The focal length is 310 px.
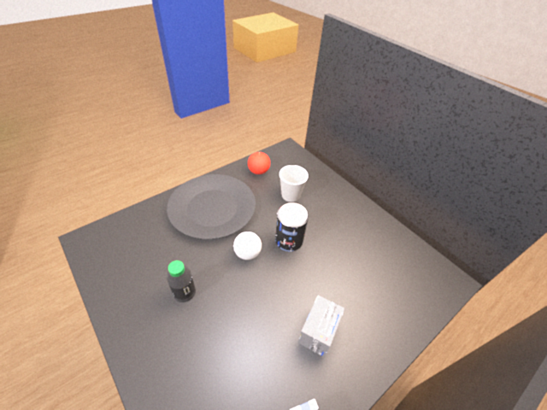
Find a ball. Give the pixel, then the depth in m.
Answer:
(247, 245), 0.725 m

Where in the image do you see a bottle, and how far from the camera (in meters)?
(180, 282), 0.630 meters

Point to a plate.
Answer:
(211, 206)

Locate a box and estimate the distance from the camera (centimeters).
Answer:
(320,325), 60.3 centimeters

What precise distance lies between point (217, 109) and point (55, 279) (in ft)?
5.417

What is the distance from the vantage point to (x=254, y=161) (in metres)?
0.939

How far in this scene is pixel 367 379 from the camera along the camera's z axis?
0.602 m

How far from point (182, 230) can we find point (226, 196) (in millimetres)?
172

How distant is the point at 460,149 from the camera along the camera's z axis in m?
0.750

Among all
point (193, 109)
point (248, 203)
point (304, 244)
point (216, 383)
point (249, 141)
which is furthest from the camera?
point (193, 109)

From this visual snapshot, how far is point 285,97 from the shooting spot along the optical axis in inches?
106.44

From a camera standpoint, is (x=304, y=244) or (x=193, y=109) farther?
(x=193, y=109)

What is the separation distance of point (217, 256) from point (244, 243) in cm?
9.4

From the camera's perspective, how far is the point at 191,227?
2.670 feet

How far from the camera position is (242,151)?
216.8 cm

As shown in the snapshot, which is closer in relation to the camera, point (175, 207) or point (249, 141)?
point (175, 207)

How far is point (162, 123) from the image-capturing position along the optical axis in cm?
234.9

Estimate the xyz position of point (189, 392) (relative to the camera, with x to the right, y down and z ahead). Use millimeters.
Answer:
(-156, 347, 572)

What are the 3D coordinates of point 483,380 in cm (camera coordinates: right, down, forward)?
(40.9, 34.3, 60.4)

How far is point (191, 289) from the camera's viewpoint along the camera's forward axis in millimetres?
668

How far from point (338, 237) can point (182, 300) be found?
42.4cm
